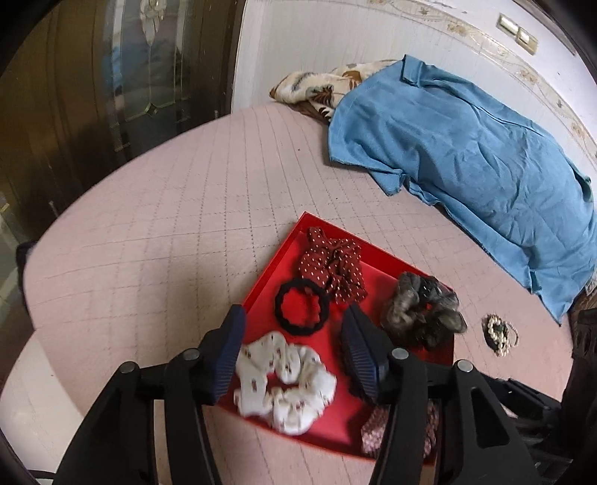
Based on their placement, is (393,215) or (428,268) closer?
(428,268)

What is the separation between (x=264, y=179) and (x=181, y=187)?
141 millimetres

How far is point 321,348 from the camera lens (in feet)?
0.691

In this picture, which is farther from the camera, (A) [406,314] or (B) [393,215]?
(B) [393,215]

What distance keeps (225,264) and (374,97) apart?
1.776 feet

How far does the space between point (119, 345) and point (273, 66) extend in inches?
42.50

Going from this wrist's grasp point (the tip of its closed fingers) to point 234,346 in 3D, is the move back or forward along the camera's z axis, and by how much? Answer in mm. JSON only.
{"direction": "back", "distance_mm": 37}

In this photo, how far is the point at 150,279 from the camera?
217 mm

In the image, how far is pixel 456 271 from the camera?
0.339 meters

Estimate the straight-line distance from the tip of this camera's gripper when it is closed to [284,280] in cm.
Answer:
12.1

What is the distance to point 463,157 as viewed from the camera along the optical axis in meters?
0.390

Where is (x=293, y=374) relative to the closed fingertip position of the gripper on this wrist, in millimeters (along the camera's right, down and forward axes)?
(-3, 62, 31)

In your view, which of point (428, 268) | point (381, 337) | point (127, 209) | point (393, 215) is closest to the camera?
point (381, 337)

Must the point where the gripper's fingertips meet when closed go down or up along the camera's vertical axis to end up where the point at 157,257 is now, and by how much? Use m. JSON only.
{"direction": "up", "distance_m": 0.026}

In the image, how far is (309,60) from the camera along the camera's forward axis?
0.676m

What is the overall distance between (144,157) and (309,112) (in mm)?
450

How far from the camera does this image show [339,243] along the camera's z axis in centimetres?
26.7

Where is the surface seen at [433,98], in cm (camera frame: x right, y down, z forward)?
(39.1, -43.4, 46.3)

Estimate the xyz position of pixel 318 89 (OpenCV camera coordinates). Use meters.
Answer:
(0.060, -0.441, 0.515)

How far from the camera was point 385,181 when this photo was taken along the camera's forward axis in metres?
0.433

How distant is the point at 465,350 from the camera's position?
0.242 meters

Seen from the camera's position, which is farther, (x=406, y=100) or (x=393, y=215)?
(x=406, y=100)

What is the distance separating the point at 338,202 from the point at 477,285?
0.309 m

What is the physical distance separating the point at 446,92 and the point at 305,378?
2.634ft

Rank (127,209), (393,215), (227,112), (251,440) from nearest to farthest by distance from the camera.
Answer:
1. (251,440)
2. (127,209)
3. (393,215)
4. (227,112)

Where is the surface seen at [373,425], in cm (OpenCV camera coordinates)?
(6.6, 15.0, 14.6)

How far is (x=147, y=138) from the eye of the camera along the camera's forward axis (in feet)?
2.077
